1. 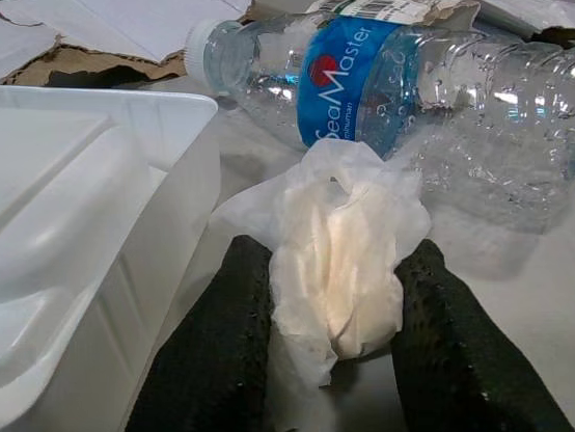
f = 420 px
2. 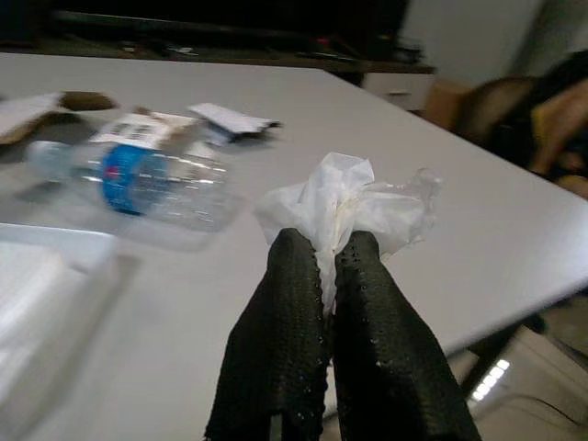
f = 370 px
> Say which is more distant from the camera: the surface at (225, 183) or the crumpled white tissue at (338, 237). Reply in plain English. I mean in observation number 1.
The surface at (225, 183) is further.
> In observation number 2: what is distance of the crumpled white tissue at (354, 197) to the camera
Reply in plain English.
Roughly 9.9 centimeters from the viewpoint.
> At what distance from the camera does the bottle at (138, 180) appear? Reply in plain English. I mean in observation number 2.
Somewhere near 27.3 centimeters.
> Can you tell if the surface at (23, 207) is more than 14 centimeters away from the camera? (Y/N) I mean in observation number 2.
Y
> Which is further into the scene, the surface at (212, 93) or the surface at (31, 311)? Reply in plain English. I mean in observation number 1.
That's the surface at (212, 93).
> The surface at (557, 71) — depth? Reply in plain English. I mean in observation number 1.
11.3 centimeters, roughly.
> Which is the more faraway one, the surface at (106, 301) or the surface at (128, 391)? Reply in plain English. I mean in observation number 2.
The surface at (106, 301) is further.
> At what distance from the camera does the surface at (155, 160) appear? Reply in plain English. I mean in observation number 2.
I'd estimate 27.8 centimeters.
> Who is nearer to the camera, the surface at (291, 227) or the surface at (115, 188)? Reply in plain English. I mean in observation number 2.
It's the surface at (291, 227).
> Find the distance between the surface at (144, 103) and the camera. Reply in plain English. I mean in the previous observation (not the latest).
Estimated at 12.8 centimeters.
